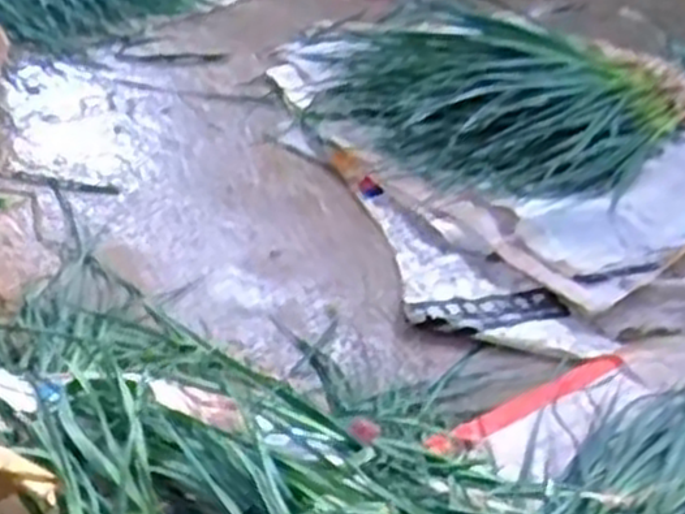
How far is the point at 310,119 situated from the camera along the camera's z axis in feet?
5.222

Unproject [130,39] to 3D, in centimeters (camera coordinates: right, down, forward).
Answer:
(-37.7, -38.5, 177.7)

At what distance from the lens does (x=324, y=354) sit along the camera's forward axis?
1.177 metres

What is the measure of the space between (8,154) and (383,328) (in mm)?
630

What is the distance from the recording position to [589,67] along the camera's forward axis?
5.613ft

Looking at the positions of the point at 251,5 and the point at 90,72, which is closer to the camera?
the point at 90,72

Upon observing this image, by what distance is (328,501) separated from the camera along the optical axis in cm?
67.9

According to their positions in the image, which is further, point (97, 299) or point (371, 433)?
point (97, 299)

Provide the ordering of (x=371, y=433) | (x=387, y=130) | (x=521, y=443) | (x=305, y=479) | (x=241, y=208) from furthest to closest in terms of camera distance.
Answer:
(x=387, y=130)
(x=241, y=208)
(x=521, y=443)
(x=371, y=433)
(x=305, y=479)

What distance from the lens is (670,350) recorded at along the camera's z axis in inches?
48.63

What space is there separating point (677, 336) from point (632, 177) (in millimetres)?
397

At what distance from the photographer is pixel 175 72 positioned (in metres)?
1.714

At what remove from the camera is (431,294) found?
127.5cm

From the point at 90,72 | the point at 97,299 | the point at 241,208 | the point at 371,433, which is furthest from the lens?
the point at 90,72

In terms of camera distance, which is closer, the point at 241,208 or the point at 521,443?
the point at 521,443

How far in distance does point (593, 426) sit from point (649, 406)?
0.072 metres

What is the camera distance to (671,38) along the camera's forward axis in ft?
6.788

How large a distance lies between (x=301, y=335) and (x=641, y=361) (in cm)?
41.3

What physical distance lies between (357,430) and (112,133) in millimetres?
856

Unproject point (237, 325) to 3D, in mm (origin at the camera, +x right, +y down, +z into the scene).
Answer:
(-128, 84, 1200)

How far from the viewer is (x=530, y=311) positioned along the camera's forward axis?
1.250 metres

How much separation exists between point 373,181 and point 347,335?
32.6 cm

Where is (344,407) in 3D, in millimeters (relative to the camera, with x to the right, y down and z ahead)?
(2, 166, 1082)
